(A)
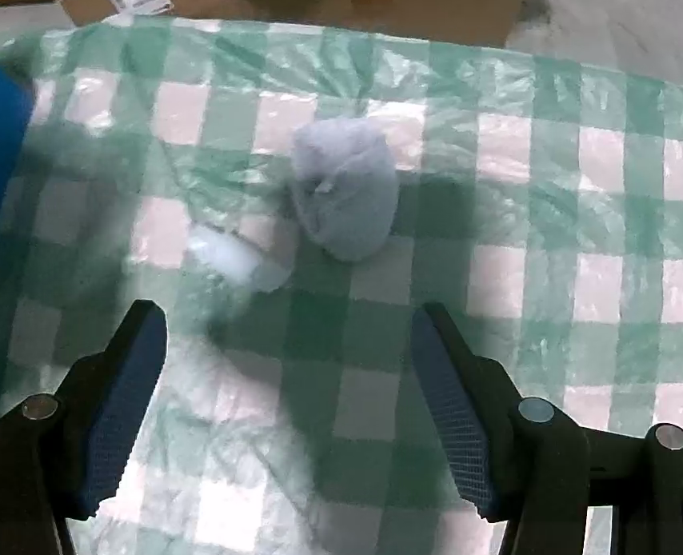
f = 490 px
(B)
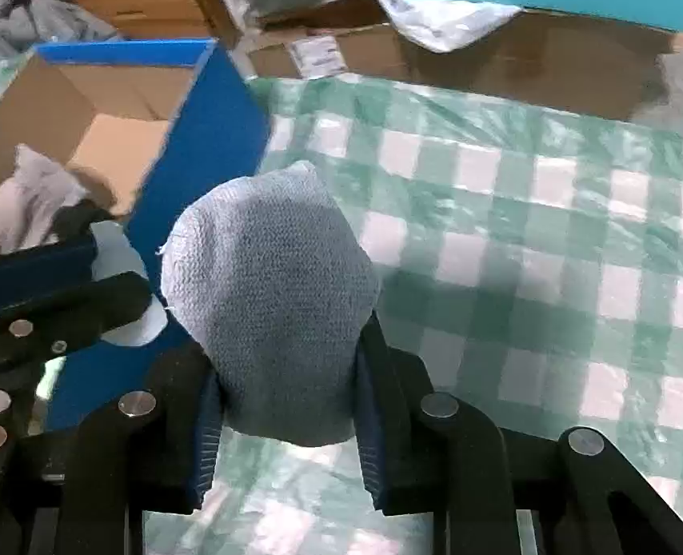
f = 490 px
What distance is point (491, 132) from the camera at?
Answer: It's roughly 13.4 in from the lens.
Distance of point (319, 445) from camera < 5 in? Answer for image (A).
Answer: No
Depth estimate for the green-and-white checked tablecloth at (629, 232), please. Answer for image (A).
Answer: I'd estimate 9.4 in.
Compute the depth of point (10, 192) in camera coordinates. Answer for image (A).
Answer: Depth: 9.5 in.
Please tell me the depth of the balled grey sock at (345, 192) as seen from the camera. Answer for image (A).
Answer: Estimated at 8.1 in.
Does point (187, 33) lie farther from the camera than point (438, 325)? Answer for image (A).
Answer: Yes
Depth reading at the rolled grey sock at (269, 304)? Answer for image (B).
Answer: It's roughly 3.8 in from the lens.
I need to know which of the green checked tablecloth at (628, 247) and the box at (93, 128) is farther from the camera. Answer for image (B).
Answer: The box lies farther out.
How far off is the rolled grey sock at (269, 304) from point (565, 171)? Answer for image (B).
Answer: Approximately 11.7 in.
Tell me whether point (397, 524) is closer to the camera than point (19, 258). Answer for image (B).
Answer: No
